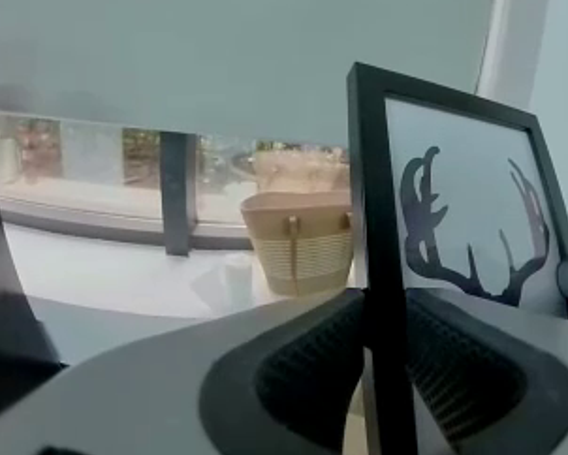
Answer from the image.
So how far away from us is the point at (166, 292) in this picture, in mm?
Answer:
around 783 millimeters
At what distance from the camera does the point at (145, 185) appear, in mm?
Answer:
around 1017 millimeters
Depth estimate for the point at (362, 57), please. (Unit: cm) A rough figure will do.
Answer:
around 62 centimeters
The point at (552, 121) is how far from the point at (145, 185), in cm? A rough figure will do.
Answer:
around 134 centimeters
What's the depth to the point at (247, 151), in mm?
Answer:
around 972 millimeters
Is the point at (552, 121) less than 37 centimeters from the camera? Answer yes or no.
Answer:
no
